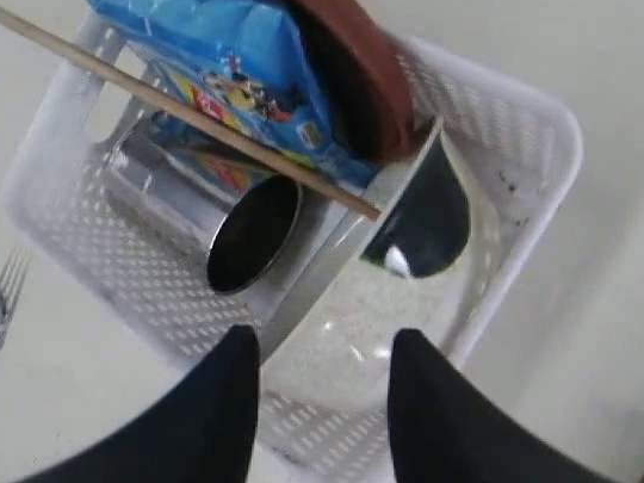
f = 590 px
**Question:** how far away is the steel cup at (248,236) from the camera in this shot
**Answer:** 11 inches.

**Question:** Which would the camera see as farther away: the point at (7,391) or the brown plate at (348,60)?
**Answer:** The point at (7,391) is further.

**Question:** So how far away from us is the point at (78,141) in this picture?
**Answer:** The camera is 11 inches from the point at (78,141).

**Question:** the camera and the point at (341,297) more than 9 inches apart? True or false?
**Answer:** false

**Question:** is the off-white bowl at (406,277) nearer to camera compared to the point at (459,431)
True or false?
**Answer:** false

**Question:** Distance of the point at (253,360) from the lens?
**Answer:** Its depth is about 4 inches.

